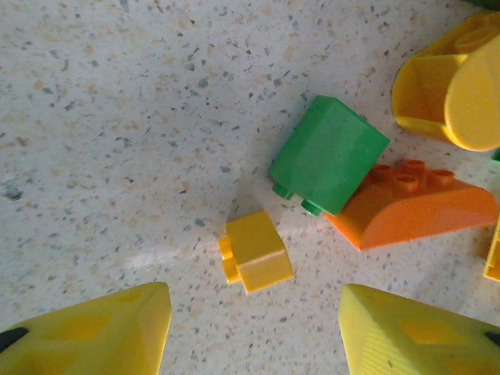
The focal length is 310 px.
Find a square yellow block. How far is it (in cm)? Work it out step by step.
Pixel: (254, 254)
Edge pixels: (223, 263), (283, 242)
Apparent size = √((283 − 223)² + (263 − 242)²) = 64 px
True size ≈ 2.5 cm
Depth = focal length × true size / apparent size = 310 × 2.5 / 64 = 12.1 cm
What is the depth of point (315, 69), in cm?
12.1
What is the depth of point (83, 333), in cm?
7.2
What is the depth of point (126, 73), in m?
0.108
